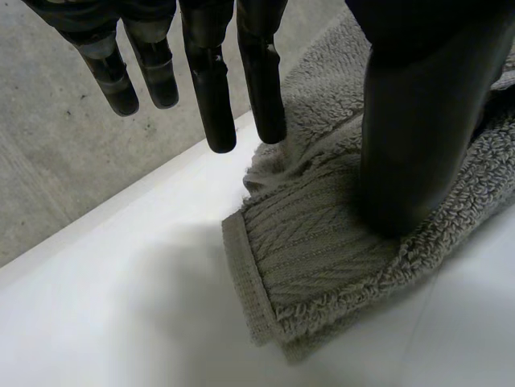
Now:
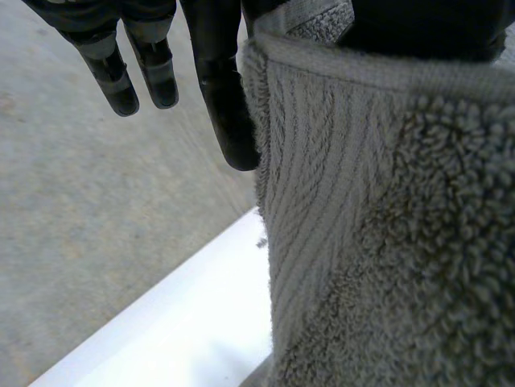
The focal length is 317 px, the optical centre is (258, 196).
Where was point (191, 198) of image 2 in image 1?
out of view
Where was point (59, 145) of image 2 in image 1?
out of view
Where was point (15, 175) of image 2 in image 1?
out of view
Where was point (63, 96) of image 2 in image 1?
out of view
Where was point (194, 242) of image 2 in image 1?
out of view
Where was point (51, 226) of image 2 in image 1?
out of view
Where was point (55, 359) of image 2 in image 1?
out of view
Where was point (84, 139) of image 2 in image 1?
out of view
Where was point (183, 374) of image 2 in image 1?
out of view
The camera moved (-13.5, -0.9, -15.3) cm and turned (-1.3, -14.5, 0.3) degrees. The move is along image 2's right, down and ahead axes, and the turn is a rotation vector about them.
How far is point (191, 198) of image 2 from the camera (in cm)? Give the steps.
Same point in image 1: out of view, so can't triangulate
Estimated depth ~ 66.8 cm
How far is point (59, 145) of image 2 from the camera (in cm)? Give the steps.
Same point in image 1: out of view, so can't triangulate
Estimated depth ~ 55.7 cm
